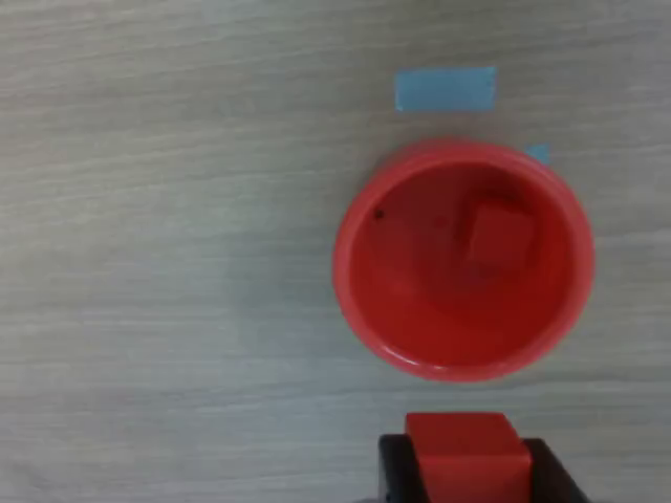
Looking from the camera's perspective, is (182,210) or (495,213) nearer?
(495,213)

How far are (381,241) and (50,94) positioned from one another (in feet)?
0.55

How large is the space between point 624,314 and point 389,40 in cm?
17.6

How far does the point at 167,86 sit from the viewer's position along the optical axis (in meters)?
0.29

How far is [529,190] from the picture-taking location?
0.26m

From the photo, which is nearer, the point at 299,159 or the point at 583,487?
the point at 299,159

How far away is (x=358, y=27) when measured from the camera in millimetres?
282

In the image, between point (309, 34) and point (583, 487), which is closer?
point (309, 34)

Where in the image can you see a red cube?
(464,454)

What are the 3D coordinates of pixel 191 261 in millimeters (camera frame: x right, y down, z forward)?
(-72, 4, 324)

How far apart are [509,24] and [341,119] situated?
8.3cm

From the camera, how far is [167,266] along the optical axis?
326 millimetres

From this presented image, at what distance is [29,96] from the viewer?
0.30m

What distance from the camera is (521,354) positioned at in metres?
0.25

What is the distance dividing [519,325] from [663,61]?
131 millimetres

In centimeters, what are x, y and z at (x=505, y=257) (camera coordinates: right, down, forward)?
(7.5, 0.2, 28.1)

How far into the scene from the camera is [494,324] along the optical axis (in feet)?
0.90

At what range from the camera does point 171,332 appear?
33.8cm
